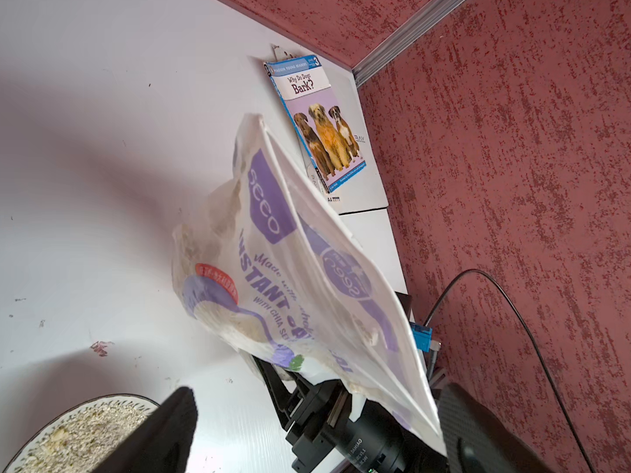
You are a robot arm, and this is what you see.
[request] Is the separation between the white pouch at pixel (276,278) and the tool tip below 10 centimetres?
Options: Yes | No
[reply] Yes
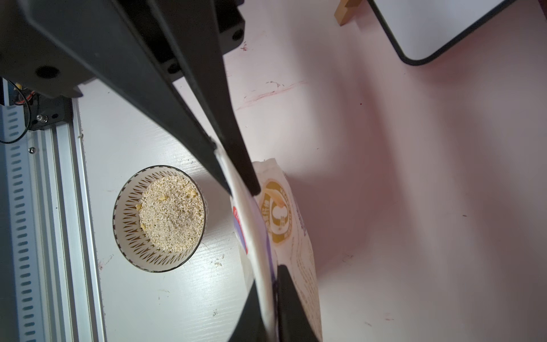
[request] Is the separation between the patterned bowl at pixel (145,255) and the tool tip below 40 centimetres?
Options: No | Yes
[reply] Yes
